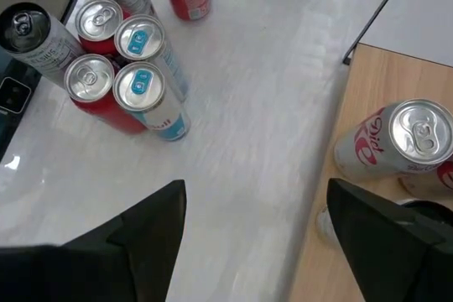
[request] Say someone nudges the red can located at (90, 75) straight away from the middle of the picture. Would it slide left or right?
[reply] Left.
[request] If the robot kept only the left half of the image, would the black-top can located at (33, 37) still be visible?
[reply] Yes.
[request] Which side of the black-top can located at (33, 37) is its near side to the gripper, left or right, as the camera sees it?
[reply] Right.
